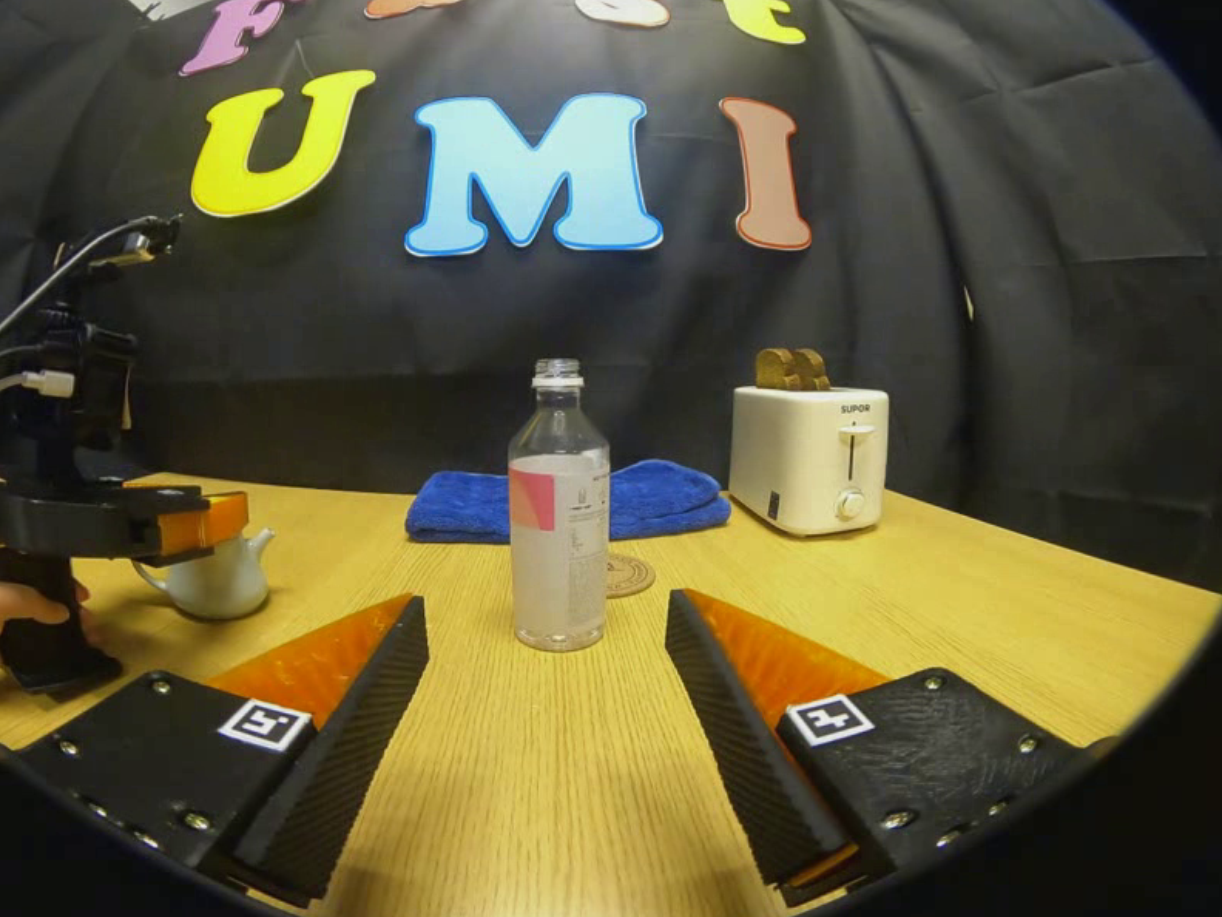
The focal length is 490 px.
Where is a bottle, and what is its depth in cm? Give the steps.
Pixel: (557, 517)
Edges: (508, 505), (608, 505)
Size in pixels = 608 - 508 = 100 px
True size ~ 5.4 cm
Distance = focal length * true size / size in pixels = 490 * 5.4 / 100 = 26.5 cm
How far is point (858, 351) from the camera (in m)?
0.678
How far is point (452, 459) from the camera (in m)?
0.654
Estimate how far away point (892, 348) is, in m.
0.672
